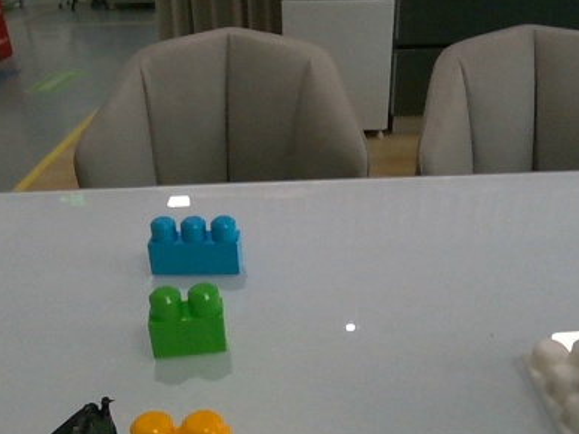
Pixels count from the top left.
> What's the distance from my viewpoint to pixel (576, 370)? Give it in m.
0.452 m
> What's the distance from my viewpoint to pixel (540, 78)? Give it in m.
1.078 m
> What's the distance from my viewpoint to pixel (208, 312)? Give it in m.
0.495 m
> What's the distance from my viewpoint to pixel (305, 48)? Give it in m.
1.070 m
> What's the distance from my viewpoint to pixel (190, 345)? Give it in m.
0.506 m
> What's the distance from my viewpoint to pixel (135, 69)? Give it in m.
1.061 m
